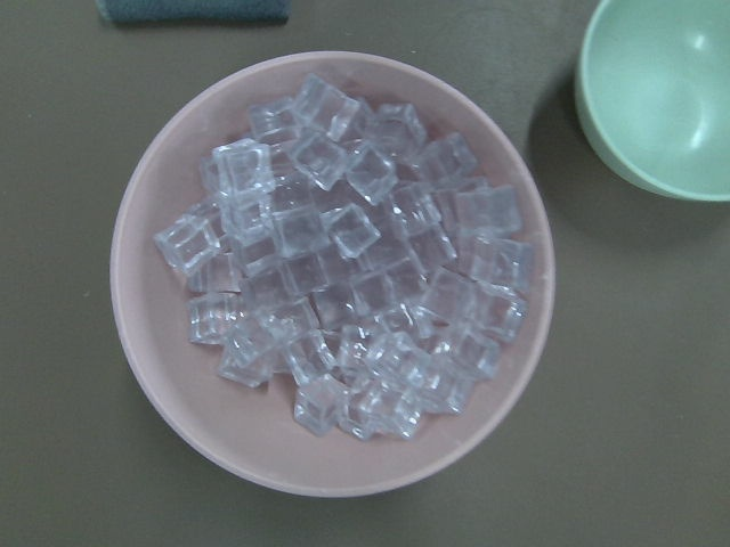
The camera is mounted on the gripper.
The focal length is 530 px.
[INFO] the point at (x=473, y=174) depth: 26.3 cm
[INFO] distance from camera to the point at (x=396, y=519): 32.4 cm
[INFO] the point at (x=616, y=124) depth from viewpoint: 32.1 cm
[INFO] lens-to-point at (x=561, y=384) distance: 32.3 cm
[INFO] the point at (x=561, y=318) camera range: 32.5 cm
